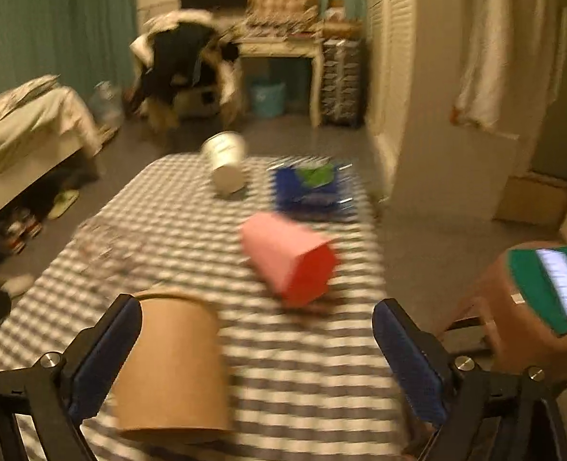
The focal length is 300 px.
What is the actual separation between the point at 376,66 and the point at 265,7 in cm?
105.4

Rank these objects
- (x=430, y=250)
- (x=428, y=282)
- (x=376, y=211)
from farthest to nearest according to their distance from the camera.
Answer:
(x=376, y=211)
(x=430, y=250)
(x=428, y=282)

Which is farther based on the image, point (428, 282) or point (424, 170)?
point (424, 170)

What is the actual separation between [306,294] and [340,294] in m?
0.042

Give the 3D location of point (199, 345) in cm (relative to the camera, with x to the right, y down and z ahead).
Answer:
(-4.9, 7.0, 16.6)

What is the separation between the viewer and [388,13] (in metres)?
1.366

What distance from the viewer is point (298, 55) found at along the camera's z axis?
6.417 ft

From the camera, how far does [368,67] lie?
210.2 centimetres

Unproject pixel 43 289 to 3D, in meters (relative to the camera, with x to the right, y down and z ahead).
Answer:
(-0.281, 0.075, 0.263)

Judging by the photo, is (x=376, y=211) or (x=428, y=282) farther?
(x=376, y=211)

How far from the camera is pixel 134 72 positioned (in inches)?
103.45

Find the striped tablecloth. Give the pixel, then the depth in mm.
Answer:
[297, 379], 214 mm

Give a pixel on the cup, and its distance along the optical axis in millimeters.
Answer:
[174, 367], 147 millimeters

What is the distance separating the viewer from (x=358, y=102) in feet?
6.990

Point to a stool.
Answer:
(534, 325)

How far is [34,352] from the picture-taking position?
197mm

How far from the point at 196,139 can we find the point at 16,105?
130.4 cm

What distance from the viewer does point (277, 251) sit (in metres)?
0.259

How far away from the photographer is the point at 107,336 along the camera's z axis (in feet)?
0.252

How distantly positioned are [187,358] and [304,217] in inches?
10.49
